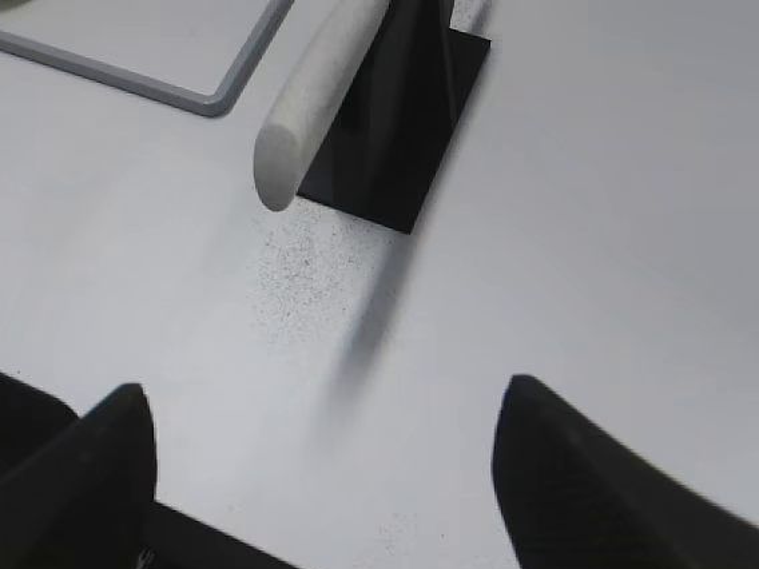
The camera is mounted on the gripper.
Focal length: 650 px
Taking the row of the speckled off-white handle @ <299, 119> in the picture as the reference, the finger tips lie below it.
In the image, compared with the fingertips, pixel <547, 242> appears higher.
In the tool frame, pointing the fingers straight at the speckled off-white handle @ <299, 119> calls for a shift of 1 cm left and 4 cm up.
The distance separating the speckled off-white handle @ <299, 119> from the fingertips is 13 cm.
